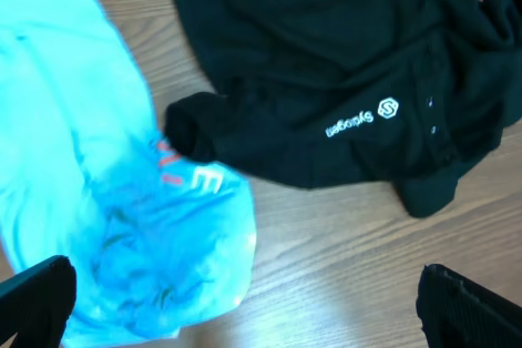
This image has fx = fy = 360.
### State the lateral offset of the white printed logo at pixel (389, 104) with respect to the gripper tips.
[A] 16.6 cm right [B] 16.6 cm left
A

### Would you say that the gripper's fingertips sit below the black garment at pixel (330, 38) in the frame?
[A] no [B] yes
B

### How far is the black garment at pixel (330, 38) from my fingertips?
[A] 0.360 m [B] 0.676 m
A

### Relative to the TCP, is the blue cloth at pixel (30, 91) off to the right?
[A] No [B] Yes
A

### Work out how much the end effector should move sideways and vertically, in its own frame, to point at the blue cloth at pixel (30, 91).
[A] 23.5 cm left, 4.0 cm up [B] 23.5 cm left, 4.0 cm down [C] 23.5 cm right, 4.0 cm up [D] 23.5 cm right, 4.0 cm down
B

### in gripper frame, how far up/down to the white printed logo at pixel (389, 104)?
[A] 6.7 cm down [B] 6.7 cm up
A

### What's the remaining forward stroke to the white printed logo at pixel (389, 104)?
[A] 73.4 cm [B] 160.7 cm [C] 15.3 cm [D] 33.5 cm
D

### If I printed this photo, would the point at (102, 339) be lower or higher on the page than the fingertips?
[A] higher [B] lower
B

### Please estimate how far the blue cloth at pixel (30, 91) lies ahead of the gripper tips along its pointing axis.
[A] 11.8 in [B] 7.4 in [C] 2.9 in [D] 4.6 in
A

